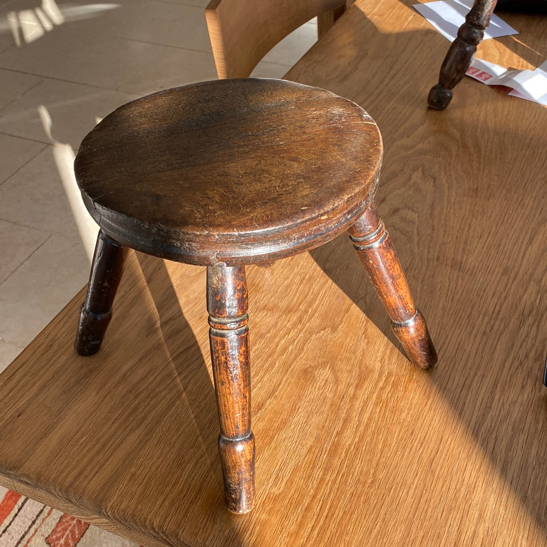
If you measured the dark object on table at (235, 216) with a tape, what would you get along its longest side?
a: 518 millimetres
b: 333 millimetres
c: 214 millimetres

b

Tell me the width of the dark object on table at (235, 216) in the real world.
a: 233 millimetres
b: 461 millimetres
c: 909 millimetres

a

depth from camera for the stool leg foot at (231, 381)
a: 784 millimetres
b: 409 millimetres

a

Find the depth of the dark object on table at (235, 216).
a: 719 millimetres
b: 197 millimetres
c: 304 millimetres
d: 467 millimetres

a

